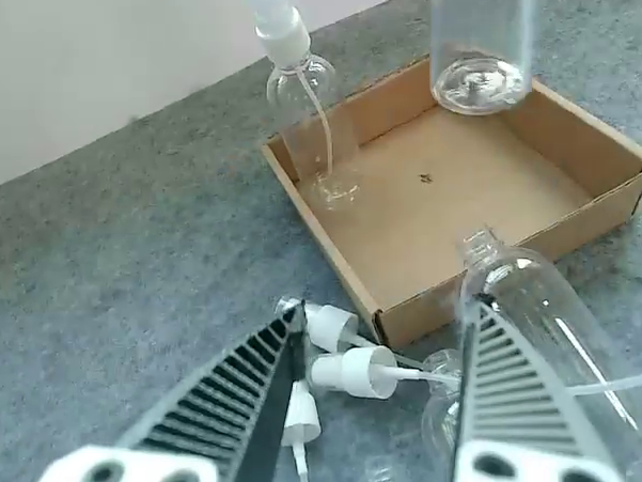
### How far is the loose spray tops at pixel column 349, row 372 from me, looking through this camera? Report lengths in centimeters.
Close to 21.6 centimeters.

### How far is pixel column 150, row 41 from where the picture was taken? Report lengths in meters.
Close to 0.417 meters.

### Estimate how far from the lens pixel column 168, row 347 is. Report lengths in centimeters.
28.3 centimeters from the camera.

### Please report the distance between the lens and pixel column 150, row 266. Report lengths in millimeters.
I'd estimate 329 millimeters.

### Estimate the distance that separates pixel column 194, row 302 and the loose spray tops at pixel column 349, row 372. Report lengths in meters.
They're about 0.125 meters apart.

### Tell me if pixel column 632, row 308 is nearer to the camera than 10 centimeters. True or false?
False

